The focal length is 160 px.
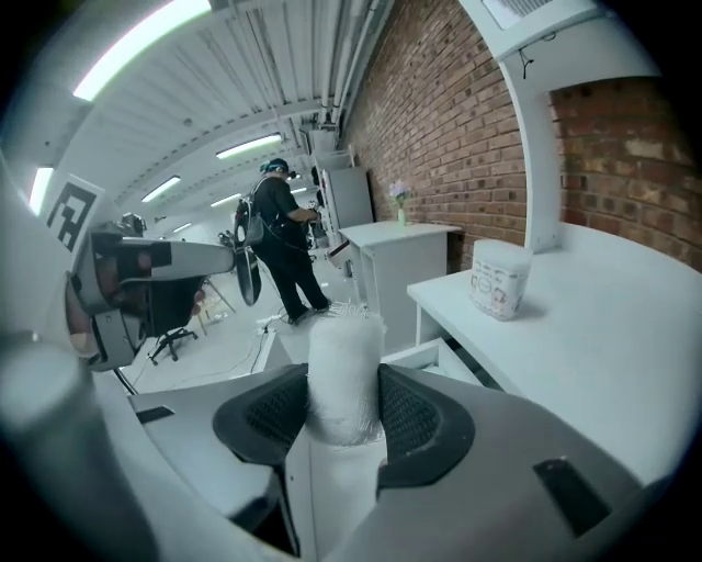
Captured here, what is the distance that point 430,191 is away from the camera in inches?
39.02

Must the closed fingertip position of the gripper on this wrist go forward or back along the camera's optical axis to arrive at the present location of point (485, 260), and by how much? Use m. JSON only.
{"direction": "forward", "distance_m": 0.054}

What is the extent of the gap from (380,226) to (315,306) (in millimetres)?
960

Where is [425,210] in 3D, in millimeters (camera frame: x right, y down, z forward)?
(573, -546, 1122)

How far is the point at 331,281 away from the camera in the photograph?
2411mm

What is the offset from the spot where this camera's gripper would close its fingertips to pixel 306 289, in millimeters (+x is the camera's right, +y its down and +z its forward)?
(-375, 2, 1387)

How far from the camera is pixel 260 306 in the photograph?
2161 mm

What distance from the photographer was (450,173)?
766 millimetres

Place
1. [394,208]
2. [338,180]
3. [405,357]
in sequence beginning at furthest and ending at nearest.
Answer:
[338,180], [394,208], [405,357]

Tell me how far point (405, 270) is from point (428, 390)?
846 millimetres

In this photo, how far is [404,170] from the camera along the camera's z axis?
1.21m

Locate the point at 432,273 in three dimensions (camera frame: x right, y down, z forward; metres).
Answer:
(0.485, -0.054, 0.897)

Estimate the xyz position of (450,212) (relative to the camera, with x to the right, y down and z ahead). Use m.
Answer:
(0.619, -0.431, 0.876)

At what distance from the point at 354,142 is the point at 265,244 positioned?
218.3 cm

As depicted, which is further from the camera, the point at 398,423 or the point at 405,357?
the point at 405,357

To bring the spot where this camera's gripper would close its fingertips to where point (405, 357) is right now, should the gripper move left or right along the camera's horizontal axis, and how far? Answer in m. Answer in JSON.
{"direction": "right", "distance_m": 0.111}

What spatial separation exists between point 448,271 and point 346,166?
2.36 m

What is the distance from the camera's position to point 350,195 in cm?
199.9

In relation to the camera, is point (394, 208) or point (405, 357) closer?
point (405, 357)

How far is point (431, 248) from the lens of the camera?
84.0 cm

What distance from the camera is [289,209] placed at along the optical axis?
3.537 ft

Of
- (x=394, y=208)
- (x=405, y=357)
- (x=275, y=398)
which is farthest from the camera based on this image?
(x=394, y=208)

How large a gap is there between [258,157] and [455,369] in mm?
4671

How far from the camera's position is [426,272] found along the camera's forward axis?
88.8cm

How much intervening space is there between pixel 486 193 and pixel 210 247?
3.243 ft

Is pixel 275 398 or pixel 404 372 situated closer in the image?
pixel 275 398

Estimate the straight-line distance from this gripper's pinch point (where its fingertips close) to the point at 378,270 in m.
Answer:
0.76
